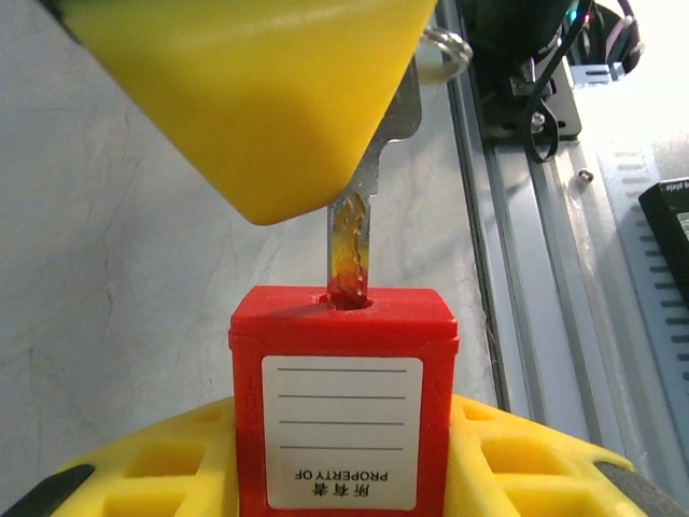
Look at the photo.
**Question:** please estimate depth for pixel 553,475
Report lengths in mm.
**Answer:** Approximately 60 mm.

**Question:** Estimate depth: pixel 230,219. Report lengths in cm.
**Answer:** It's 28.6 cm away.

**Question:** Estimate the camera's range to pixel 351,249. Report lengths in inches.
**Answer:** Somewhere near 2.8 in.

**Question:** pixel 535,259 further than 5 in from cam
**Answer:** yes

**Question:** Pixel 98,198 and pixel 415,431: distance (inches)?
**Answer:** The distance is about 11.7 in.

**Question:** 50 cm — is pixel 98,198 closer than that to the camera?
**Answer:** yes

